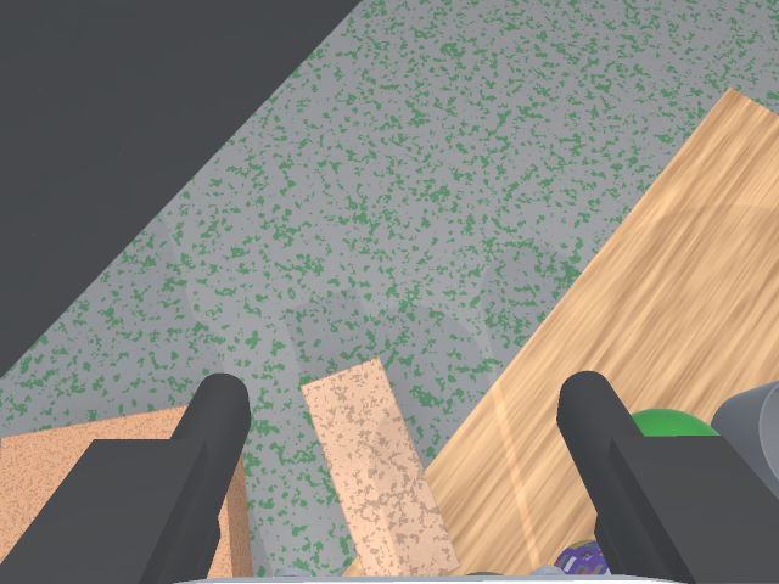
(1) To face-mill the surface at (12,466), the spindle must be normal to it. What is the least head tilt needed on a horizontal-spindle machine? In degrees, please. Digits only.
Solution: 90
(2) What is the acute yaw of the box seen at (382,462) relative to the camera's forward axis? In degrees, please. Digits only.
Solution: 23
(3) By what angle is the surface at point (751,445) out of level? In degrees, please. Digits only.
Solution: 90
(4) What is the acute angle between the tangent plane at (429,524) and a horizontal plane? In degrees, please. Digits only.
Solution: 0
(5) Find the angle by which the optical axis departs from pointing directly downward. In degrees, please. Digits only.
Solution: 21
